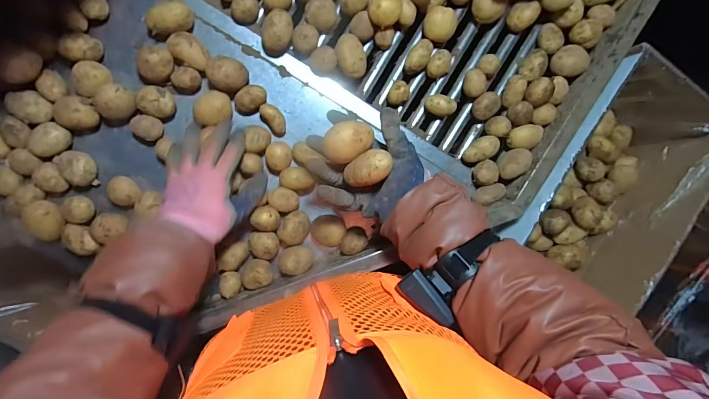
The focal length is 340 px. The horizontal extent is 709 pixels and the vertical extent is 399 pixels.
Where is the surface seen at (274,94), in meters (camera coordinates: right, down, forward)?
(-0.119, -0.157, 0.508)

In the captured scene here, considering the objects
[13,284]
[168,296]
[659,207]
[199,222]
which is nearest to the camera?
[168,296]

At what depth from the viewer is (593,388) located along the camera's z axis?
22.2 cm

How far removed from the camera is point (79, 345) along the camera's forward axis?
284 millimetres

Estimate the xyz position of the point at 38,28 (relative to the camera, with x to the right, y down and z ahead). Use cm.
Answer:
(-42.4, -23.0, 45.5)

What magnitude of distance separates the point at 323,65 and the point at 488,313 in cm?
37.8

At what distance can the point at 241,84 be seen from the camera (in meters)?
0.475

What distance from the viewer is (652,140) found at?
66.9 cm

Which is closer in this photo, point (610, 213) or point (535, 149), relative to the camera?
point (535, 149)

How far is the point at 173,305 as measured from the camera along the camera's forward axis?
35.3 centimetres

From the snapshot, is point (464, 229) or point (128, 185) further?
point (128, 185)

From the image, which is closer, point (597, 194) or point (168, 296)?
point (168, 296)

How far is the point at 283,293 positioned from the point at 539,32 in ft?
1.821

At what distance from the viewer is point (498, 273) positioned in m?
0.329

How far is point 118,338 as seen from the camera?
0.302m

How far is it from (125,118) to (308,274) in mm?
341

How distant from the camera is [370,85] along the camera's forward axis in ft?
1.725

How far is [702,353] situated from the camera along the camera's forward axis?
1448mm

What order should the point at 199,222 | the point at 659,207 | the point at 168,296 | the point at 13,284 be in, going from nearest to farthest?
the point at 168,296, the point at 199,222, the point at 659,207, the point at 13,284

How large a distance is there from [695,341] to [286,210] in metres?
1.966

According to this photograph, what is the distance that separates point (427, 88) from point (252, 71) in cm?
26.8

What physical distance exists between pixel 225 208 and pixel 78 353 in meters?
0.200

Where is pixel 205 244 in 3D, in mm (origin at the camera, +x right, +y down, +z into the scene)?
(-173, 52, 394)
